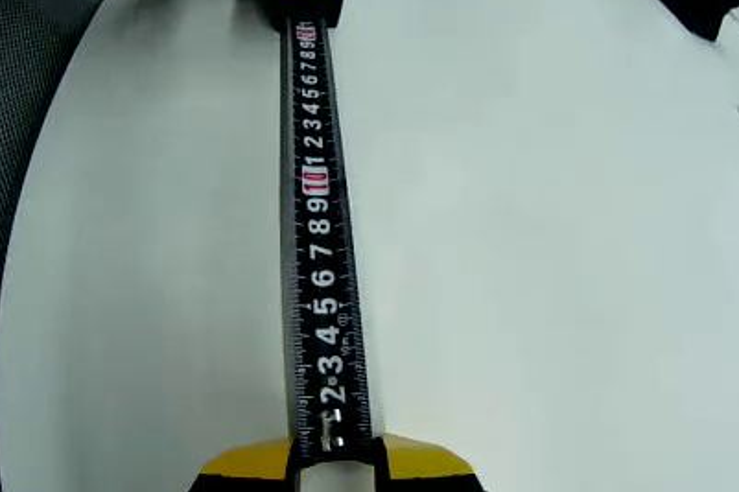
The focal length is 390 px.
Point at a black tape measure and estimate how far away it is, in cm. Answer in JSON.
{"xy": [323, 332], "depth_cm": 12.9}
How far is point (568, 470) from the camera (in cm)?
11.5
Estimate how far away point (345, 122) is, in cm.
17.3
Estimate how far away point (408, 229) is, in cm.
15.3
